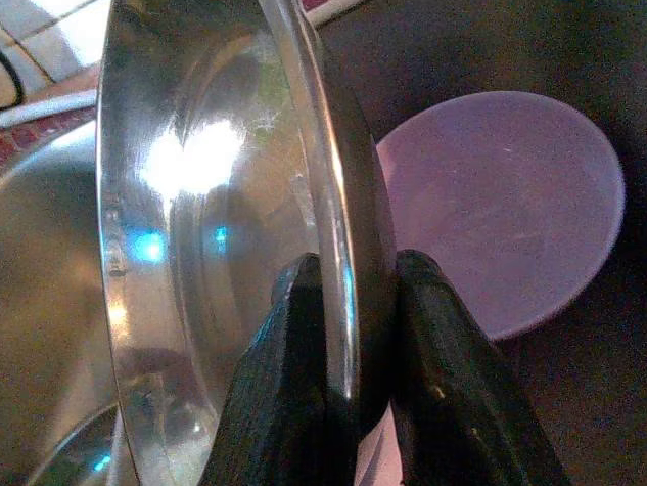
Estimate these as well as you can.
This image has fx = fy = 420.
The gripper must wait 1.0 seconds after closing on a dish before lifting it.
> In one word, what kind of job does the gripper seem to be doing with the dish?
Handling
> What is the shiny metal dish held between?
The shiny metal dish is held between two dark gripper fingers.
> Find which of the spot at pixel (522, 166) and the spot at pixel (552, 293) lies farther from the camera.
The spot at pixel (522, 166).
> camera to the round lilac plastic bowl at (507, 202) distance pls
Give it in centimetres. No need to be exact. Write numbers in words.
Twenty-two centimetres.
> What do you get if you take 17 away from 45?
Taking 17 away from 45 leaves 28.
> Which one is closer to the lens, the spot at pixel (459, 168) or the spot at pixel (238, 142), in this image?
The spot at pixel (238, 142).
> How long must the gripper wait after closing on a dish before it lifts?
It must wait 1.0 seconds before lifting.
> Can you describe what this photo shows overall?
Two dark gripper fingers hold a shiny round metal dish on its edge. A lilac bowl sits on a dark surface to the right, and more shiny metal dishware is on the left. Some pale tiles show in the upper left corner.
